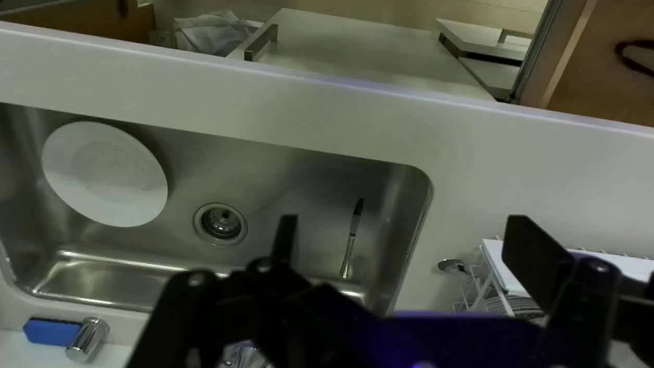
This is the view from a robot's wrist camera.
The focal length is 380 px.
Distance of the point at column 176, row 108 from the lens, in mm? 515 mm
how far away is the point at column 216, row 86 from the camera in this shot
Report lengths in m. 0.494 m
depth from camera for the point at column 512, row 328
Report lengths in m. 0.092 m
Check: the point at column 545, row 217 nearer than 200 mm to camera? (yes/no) no
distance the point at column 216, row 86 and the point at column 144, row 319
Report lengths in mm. 520 mm
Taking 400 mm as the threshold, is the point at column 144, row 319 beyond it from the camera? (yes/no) yes
